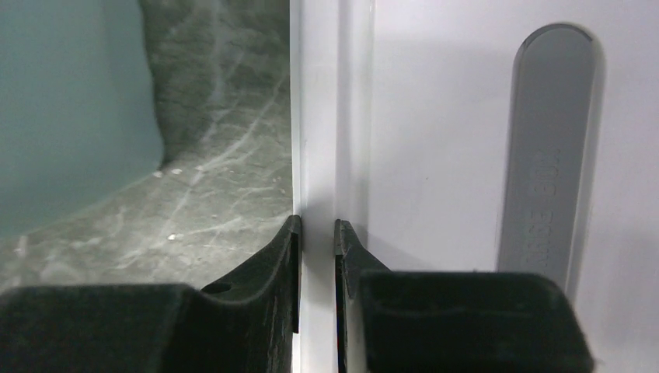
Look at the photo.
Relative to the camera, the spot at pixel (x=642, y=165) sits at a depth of 148 mm.
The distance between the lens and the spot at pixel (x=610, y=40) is 140 mm.
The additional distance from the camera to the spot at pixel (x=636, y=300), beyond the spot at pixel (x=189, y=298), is 122 mm.
